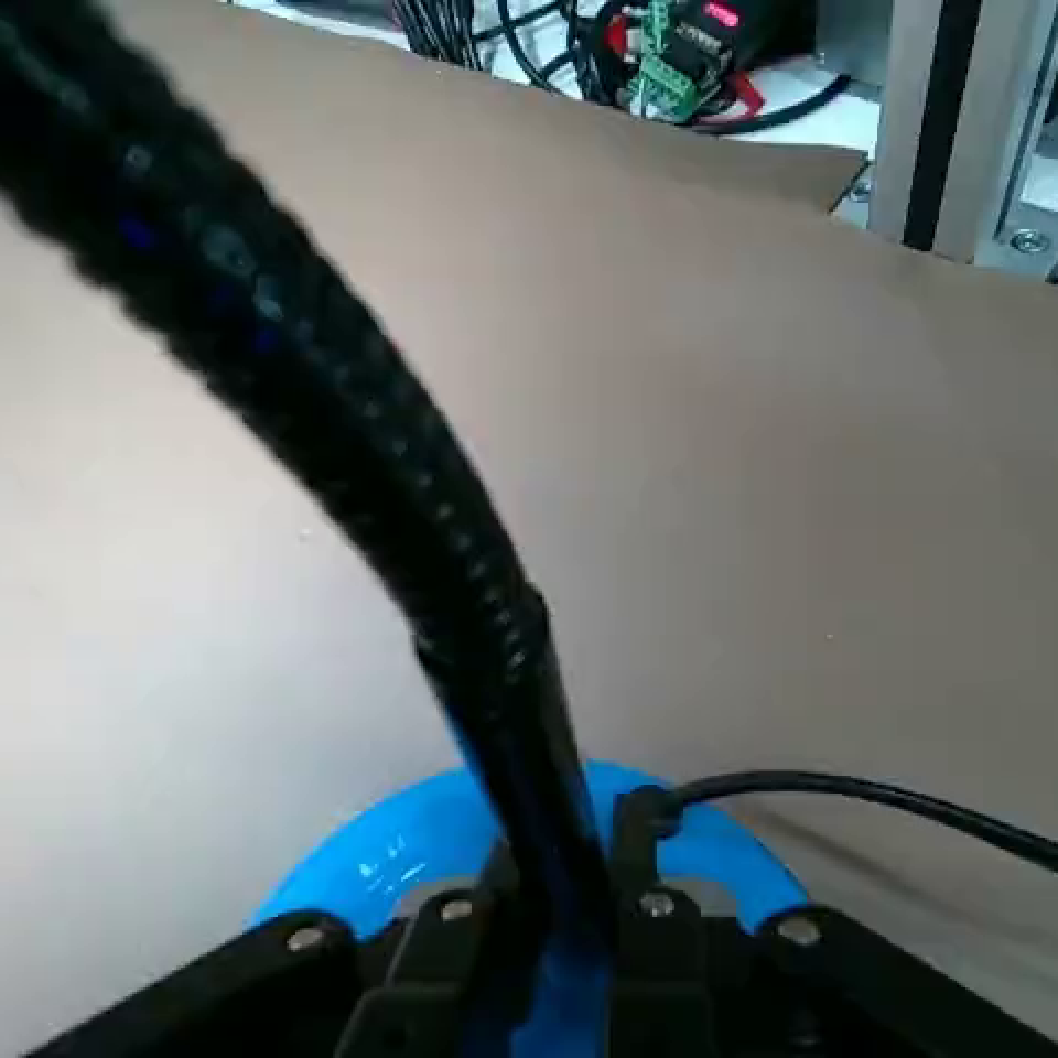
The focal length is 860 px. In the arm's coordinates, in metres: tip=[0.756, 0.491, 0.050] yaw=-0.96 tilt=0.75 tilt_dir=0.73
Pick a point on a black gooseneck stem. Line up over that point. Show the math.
Black gooseneck stem: pixel (344, 419)
Going straight down, the gripper lands at: (586, 831)
Error right in the image ~ 0.005 m (measured parallel to the ground, though from here the point appears left of the landing spot)
Error up in the image ~ -0.011 m (measured parallel to the ground, though from here the point appears above the landing spot)
Image right, in the arm's axes = (cos(yaw), sin(yaw)) = (cos(-0.96), sin(-0.96)) = (0.574, -0.819)
Image up, in the arm's axes = (-sin(yaw), cos(yaw)) = (0.819, 0.574)
Move = error right * image right + error up * image up = 0.005 * (0.574, -0.819) + (-0.011) * (0.819, 0.574) = (-0.006, -0.010) m
Goal = tip + move = (0.756, 0.491) + (-0.006, -0.010) = (0.750, 0.481) m
Length of the move = sqrt((-0.006)**2 + (-0.010)**2) = 0.012 m
Lined up already (within 0.02 m)? 0.012 < 0.02, so yes
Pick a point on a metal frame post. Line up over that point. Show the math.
Metal frame post: pixel (959, 111)
Going straight down, the gripper lands at: (586, 831)
Error right in the image ~ 0.103 m
Error up in the image ~ 0.185 m
Image right, in the arm's axes = (cos(yaw), sin(yaw)) = (cos(-0.96), sin(-0.96)) = (0.574, -0.819)
Image up, in the arm's axes = (-sin(yaw), cos(yaw)) = (0.819, 0.574)
Move = error right * image right + error up * image up = 0.103 * (0.574, -0.819) + 0.185 * (0.819, 0.574) = (0.211, 0.022) m
Goal = tip + move = (0.756, 0.491) + (0.211, 0.022) = (0.967, 0.513) m
Length of the move = sqrt(0.211**2 + 0.022**2) = 0.212 m
Lined up already (within 0.02 m)? 0.212 >= 0.02, so no
